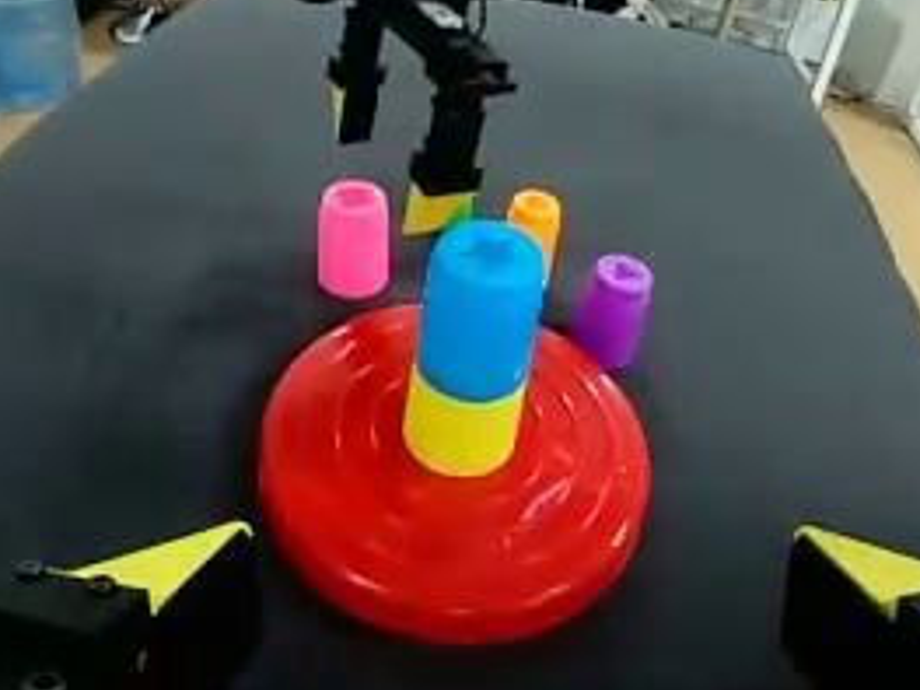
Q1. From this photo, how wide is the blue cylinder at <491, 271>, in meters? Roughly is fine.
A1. 0.04 m

